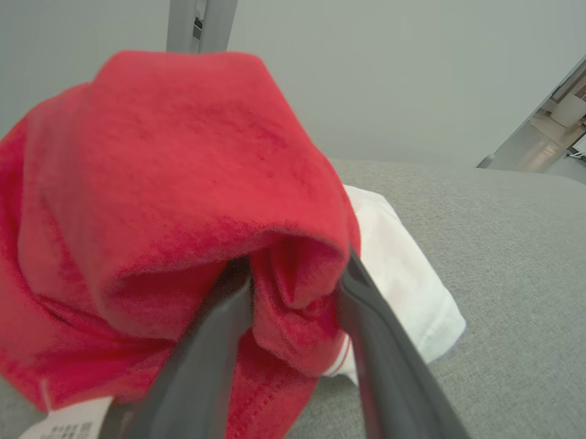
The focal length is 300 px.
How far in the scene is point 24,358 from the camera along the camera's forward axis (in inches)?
3.72

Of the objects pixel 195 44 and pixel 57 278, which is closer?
pixel 57 278

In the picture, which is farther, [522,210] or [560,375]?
[522,210]

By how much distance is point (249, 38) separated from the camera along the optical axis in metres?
0.43

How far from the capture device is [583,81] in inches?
119.72

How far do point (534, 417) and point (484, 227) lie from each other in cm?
17.2

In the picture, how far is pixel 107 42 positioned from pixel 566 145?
3894mm

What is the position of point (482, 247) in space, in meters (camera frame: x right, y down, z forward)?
(0.161, 0.024, 0.257)

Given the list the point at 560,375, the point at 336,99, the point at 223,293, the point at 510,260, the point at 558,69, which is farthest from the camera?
the point at 558,69

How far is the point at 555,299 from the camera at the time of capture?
0.776ft

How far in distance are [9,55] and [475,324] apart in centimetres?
53.7

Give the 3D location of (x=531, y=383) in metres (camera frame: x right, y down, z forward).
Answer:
(0.136, 0.093, 0.169)

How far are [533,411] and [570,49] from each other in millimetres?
992

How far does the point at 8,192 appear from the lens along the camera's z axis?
0.421 feet

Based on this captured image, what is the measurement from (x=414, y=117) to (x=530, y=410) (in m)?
0.67

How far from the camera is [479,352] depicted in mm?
172

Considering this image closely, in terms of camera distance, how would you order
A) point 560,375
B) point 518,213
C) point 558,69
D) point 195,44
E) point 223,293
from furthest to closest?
1. point 558,69
2. point 195,44
3. point 518,213
4. point 560,375
5. point 223,293

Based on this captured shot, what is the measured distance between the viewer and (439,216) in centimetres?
27.5

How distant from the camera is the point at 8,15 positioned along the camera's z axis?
0.30 metres

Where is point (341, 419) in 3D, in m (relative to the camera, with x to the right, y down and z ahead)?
(0.021, 0.085, 0.126)

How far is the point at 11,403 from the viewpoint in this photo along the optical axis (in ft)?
0.34

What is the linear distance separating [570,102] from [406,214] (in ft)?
14.09

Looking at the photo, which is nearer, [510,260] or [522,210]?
[510,260]
